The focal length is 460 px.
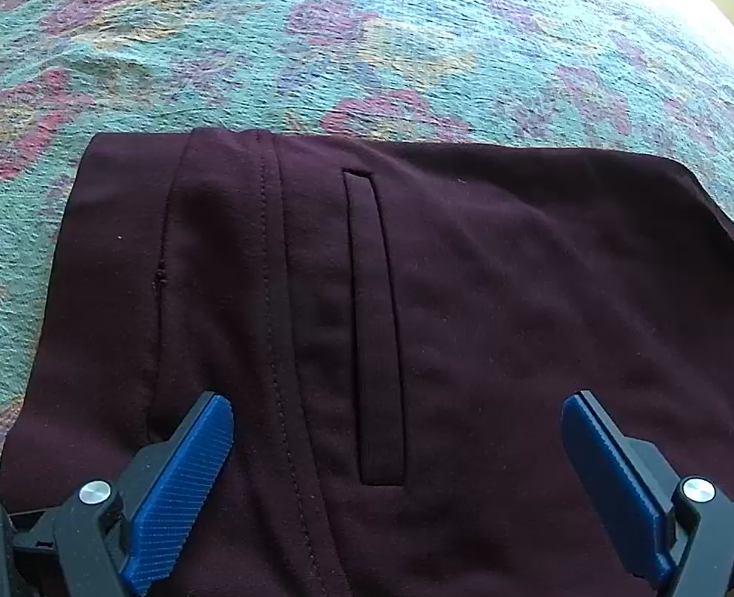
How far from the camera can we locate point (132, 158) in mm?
146

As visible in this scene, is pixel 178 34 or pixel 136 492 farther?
pixel 178 34

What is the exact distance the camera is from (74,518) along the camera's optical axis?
6.2cm

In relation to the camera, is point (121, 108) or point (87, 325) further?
point (121, 108)

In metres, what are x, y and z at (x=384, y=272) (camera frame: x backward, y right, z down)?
(-0.152, 0.006, -0.009)

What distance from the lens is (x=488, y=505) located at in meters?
0.13

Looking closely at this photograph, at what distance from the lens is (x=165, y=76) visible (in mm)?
183

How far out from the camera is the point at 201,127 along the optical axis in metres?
0.17

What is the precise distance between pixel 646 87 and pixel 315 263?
0.35 meters

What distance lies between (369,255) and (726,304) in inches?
8.56

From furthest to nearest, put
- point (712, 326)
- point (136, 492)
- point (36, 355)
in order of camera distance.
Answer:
point (712, 326)
point (36, 355)
point (136, 492)

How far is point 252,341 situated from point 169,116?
11.1cm

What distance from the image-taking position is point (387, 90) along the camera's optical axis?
210 mm

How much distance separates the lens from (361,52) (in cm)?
22.1

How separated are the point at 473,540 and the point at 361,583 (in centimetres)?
3.8

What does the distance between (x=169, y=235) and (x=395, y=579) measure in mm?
130

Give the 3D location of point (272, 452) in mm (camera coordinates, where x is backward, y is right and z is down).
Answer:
(-128, -28, 46)

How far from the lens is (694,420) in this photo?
16.6 cm

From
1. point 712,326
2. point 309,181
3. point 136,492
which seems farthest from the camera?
point 712,326

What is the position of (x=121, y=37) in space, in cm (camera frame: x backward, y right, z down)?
(-19.2, -13.8, -14.0)

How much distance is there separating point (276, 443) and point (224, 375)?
25 mm

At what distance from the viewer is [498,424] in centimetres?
14.0
